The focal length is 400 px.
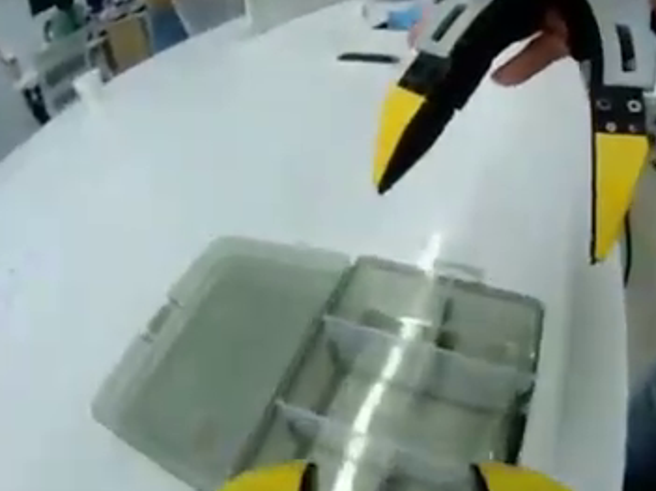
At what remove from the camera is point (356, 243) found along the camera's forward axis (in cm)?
32.1

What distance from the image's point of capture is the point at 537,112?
0.48 metres

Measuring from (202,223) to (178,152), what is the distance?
0.590 feet

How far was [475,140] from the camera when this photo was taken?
42.8cm

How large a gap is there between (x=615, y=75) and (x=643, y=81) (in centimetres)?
1.2

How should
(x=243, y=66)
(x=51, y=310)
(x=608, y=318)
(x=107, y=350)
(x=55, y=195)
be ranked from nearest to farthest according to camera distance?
(x=608, y=318), (x=107, y=350), (x=51, y=310), (x=55, y=195), (x=243, y=66)

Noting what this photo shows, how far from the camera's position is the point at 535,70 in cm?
18.0

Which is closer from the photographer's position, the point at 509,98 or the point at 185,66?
the point at 509,98

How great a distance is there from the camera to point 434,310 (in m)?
0.24

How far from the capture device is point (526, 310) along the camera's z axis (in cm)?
20.6

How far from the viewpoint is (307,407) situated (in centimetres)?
20.8

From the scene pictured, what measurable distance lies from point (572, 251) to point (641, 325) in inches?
45.51

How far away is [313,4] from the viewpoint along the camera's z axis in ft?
4.00

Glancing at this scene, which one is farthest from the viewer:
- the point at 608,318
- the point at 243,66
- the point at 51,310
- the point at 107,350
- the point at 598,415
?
the point at 243,66

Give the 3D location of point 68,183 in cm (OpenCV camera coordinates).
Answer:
(-39.7, -10.5, 50.5)

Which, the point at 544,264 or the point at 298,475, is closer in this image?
the point at 298,475

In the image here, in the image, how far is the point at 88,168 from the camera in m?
0.52

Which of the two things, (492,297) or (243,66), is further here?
(243,66)

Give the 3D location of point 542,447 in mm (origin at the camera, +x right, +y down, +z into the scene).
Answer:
(121, 114, 181)

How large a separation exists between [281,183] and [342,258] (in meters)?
0.17

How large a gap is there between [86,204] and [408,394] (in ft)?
1.47

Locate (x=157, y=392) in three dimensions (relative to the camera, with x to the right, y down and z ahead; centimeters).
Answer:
(-11.1, 8.9, 22.4)

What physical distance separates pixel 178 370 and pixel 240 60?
762mm
